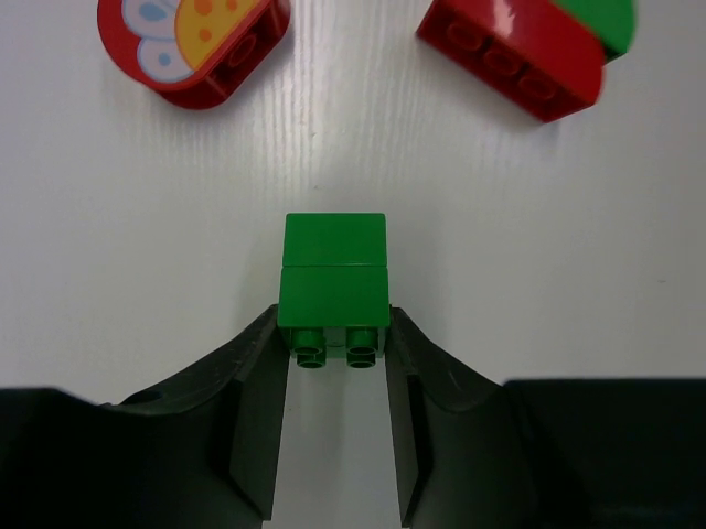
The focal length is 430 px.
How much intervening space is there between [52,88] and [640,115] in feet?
0.744

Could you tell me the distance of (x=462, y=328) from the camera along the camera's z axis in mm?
181

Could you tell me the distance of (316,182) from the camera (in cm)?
16.8

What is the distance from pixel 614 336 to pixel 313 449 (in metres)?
0.139

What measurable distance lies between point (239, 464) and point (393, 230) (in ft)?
0.363

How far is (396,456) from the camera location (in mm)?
114

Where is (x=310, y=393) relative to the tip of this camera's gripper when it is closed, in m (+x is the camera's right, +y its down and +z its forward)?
(-0.013, 0.036, 0.032)

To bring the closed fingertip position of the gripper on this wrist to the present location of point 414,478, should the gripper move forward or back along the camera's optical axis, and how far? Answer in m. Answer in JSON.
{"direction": "back", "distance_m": 0.071}

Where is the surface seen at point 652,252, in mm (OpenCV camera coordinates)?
(125, -5, 181)

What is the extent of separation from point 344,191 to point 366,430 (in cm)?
10.2

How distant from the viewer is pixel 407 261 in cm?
17.5

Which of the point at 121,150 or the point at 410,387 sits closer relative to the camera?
the point at 410,387

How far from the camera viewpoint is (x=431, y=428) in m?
0.061

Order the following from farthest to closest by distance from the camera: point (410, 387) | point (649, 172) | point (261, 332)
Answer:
point (649, 172) > point (261, 332) > point (410, 387)

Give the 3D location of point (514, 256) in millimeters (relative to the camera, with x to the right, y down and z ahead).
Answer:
(65, -4, 178)

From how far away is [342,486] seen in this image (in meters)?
0.188

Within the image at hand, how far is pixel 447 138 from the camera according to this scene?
16.9 cm

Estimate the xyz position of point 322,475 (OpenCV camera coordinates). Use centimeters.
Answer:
(-1.5, 9.2, 18.7)

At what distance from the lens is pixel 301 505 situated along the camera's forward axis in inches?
7.42

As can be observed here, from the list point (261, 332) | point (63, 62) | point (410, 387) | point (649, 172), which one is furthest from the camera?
point (649, 172)

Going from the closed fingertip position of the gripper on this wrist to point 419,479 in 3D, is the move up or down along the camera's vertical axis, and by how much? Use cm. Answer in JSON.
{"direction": "down", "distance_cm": 1.8}

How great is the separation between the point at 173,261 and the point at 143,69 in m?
0.070

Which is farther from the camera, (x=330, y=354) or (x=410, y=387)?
(x=330, y=354)

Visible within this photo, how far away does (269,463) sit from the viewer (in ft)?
0.364

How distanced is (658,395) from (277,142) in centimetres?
15.3

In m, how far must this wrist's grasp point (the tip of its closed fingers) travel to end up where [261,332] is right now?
0.036

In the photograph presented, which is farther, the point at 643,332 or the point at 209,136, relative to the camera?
the point at 643,332
